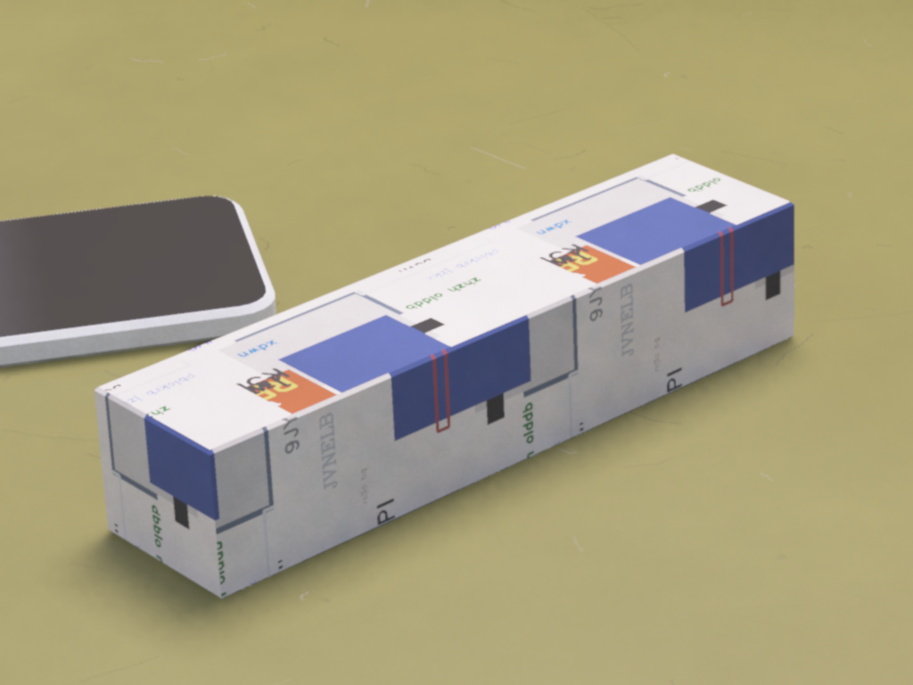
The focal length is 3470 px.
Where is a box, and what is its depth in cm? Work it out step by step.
Location: (441, 371)
Endpoints: (408, 261), (494, 473)
Apparent size = sqrt((494 - 408)**2 + (473 - 261)**2) = 229 px
Actual size ~ 5.6 cm
Depth = focal length * actual size / apparent size = 3470 * 5.6 / 229 = 84.9 cm
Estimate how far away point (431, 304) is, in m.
0.800
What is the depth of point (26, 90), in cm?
102.3
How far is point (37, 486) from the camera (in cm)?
80.8
